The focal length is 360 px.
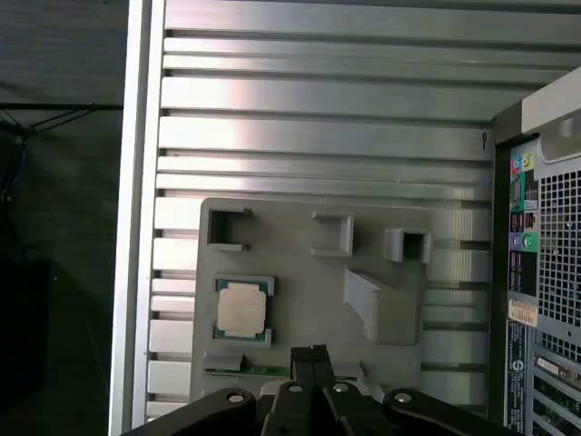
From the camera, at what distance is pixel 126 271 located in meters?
0.350

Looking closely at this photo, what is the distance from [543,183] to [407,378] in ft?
0.688

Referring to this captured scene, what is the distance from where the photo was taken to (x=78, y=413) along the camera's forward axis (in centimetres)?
118.3

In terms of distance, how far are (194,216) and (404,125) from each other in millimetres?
225

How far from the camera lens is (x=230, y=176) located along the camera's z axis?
1.161 ft

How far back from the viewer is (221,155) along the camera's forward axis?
0.355 meters

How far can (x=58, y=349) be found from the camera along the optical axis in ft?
3.895

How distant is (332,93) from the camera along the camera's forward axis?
0.355m

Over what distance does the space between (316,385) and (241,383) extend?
9.30 inches

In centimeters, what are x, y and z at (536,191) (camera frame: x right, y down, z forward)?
(20.7, -2.6, 29.7)

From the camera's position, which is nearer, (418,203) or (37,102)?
(418,203)

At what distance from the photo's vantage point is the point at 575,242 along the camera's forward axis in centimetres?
25.7

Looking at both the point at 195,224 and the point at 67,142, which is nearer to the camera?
the point at 195,224

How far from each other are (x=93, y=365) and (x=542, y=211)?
52.34 inches

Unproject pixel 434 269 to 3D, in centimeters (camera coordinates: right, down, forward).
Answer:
(14.2, 4.6, 35.0)

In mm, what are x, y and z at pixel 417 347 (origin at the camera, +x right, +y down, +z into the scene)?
(123, 120, 342)

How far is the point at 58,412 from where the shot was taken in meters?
1.183

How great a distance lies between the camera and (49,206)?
1212 mm

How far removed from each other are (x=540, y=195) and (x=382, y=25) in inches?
8.55

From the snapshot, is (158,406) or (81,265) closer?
(158,406)

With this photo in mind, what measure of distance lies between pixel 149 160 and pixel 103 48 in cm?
114.7
